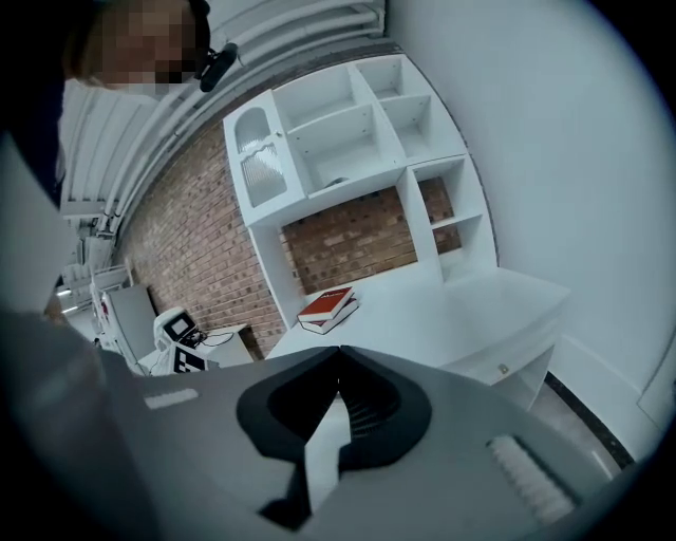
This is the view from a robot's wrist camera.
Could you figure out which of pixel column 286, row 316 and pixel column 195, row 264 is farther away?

pixel column 195, row 264

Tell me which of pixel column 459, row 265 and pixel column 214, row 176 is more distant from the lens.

pixel column 214, row 176

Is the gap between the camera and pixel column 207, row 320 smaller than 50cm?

no

